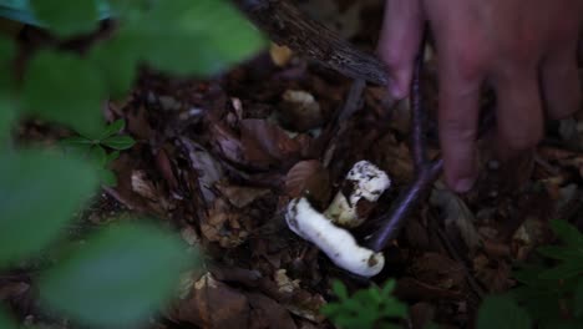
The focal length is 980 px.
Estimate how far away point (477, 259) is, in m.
0.551
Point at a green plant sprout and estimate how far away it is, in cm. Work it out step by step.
Location: (101, 148)
Endpoints: (66, 151), (135, 143)
Apparent size = sqrt((135 - 66)**2 + (151 - 143)**2) = 69 px
Real size ~ 3.5 cm
Distance from the camera = focal length * real size / apparent size = 980 * 3.5 / 69 = 49.7 cm
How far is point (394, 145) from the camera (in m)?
0.588
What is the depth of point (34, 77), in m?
0.308
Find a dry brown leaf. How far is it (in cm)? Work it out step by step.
Location: (456, 214)
Endpoints: (436, 185), (478, 246)
Apparent size = sqrt((478 - 436)**2 + (246 - 185)**2) = 74 px
Real size ~ 4.3 cm
Distance from the camera = focal length * real size / apparent size = 980 * 4.3 / 74 = 56.9 cm
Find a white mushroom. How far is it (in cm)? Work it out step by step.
Location: (333, 239)
Endpoints: (288, 207), (378, 273)
Apparent size = sqrt((378 - 288)**2 + (273 - 207)**2) = 112 px
Real size ~ 5.3 cm
Distance from the camera = focal length * real size / apparent size = 980 * 5.3 / 112 = 46.4 cm
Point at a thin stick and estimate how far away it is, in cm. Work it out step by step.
Location: (417, 116)
Endpoints: (419, 171), (422, 42)
Apparent size = sqrt((422 - 419)**2 + (171 - 42)**2) = 129 px
Real size ~ 6.5 cm
Distance from the camera = focal length * real size / apparent size = 980 * 6.5 / 129 = 49.4 cm
